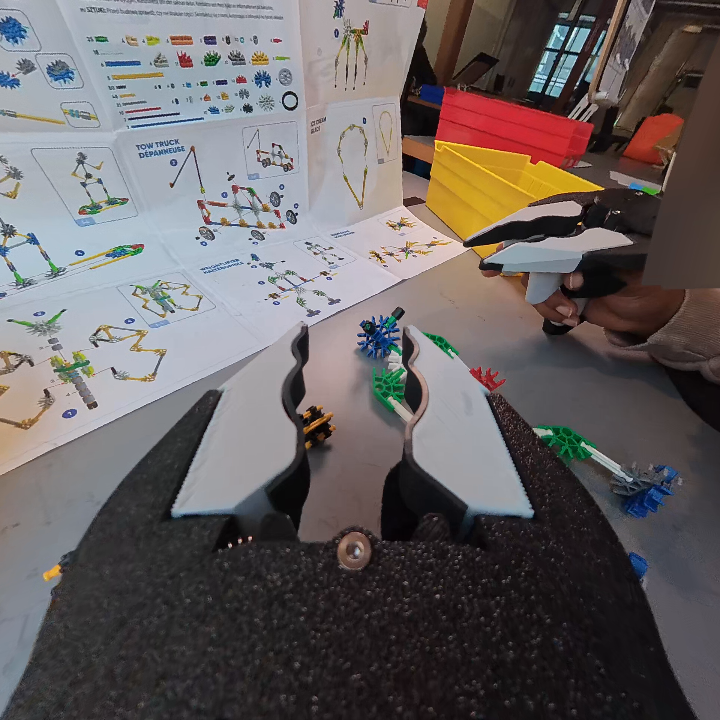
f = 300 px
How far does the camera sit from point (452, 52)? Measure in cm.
312.3 cm
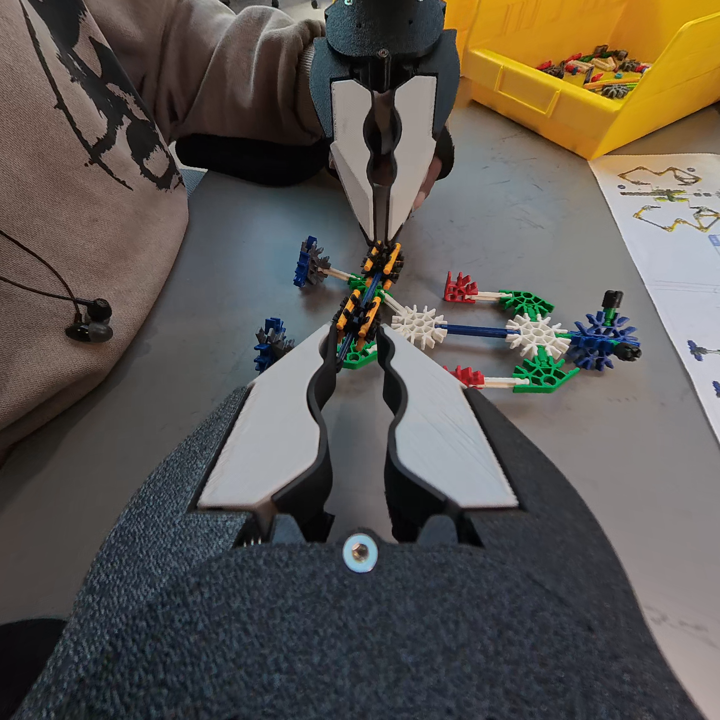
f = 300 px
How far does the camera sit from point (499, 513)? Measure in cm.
6.2 cm
